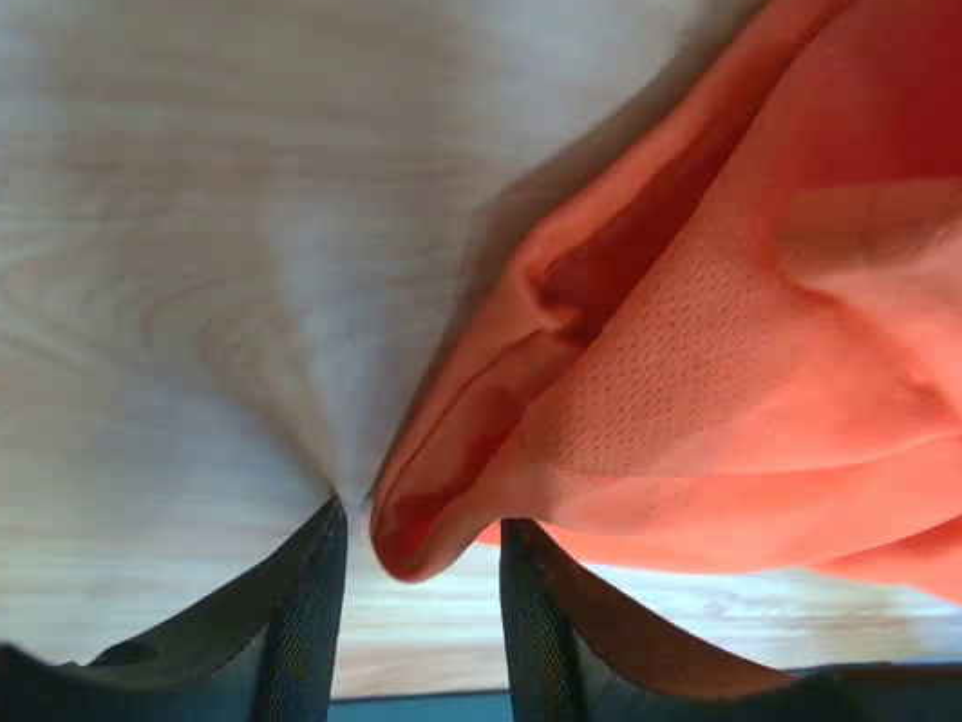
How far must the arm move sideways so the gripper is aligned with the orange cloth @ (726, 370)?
Right by 1.8 in.

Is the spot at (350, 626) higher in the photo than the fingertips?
No.

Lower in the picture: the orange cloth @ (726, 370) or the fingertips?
The fingertips.

